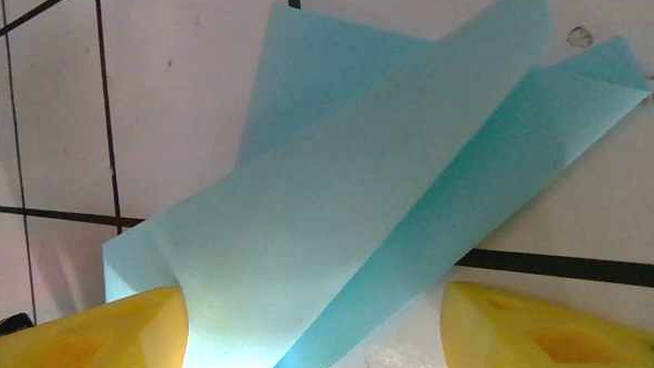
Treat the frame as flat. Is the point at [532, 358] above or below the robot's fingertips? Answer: Below
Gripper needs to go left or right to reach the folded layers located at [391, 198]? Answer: Right
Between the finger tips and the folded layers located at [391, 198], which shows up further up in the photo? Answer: The folded layers located at [391, 198]
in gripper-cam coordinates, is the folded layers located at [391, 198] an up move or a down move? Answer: Up
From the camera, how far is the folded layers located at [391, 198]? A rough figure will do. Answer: ~0.09 m
